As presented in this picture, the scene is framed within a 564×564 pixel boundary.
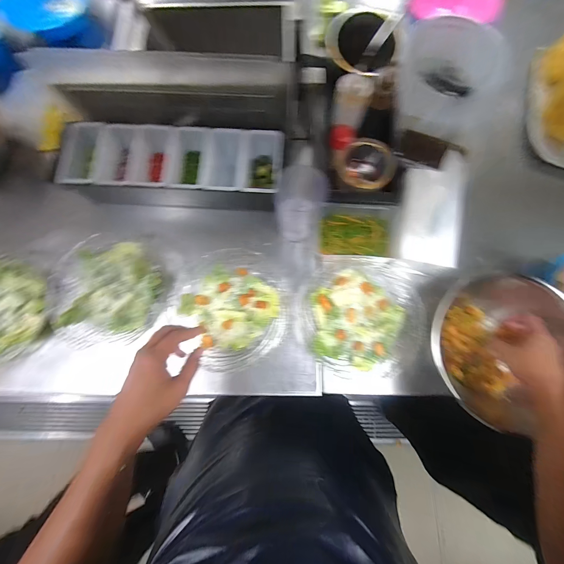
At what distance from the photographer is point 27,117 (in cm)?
64.5

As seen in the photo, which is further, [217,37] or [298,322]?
[217,37]

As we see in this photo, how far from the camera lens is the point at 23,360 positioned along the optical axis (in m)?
0.553

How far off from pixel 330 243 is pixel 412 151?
0.314 m

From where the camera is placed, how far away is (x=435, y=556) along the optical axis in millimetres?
1221

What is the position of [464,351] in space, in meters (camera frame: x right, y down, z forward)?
(0.367, 0.141, 0.531)

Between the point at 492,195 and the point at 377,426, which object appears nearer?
the point at 492,195

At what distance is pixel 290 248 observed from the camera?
603 millimetres

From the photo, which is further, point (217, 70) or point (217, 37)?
point (217, 37)

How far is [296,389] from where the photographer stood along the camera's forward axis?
21.05 inches

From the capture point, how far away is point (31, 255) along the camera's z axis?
0.579 meters

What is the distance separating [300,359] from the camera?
21.82 inches

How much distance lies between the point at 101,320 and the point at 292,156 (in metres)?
0.558

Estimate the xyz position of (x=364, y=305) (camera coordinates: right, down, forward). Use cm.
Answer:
(16.7, 4.8, 53.4)

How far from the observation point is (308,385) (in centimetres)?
53.9

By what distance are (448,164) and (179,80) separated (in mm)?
557

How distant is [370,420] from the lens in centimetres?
135.2

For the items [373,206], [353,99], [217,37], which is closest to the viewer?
[353,99]

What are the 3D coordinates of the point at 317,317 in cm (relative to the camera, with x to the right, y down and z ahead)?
(7.2, 7.1, 53.4)

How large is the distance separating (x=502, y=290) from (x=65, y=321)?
0.941 m

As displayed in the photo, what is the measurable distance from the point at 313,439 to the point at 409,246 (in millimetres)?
447

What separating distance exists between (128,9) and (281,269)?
82.8 cm

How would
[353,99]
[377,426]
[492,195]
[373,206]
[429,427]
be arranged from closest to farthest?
[353,99]
[373,206]
[429,427]
[492,195]
[377,426]
